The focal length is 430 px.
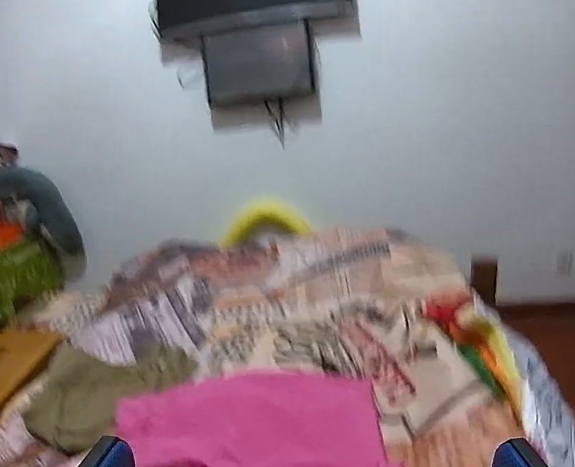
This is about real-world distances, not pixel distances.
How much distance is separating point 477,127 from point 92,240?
1680 millimetres

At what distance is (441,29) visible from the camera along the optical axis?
143.2cm

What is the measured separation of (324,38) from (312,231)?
0.76 meters

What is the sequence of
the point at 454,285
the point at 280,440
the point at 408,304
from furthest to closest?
the point at 454,285, the point at 408,304, the point at 280,440

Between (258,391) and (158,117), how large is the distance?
1440 millimetres

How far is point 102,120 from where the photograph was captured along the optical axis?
1.66 meters

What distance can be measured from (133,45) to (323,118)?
2.747ft

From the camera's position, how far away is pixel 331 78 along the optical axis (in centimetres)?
153.0

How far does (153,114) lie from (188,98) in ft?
0.52

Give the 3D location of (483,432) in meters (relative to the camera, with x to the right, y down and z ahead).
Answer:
(0.197, 0.192, 0.359)

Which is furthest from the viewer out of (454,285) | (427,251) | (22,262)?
(22,262)

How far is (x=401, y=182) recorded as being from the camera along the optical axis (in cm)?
160.6

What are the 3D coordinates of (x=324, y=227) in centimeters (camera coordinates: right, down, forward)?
(14.4, -2.4, 168.2)

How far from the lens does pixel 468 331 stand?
54.2 cm

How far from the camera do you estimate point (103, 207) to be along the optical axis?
5.740ft

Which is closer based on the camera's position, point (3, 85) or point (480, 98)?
point (480, 98)

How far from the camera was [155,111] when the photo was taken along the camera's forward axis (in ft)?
5.35

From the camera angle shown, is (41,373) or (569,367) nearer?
(41,373)

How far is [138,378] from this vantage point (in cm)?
57.9

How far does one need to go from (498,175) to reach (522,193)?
132mm

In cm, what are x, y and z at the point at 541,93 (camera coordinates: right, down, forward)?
(98.7, -62.1, 143.9)

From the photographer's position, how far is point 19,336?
2.956ft
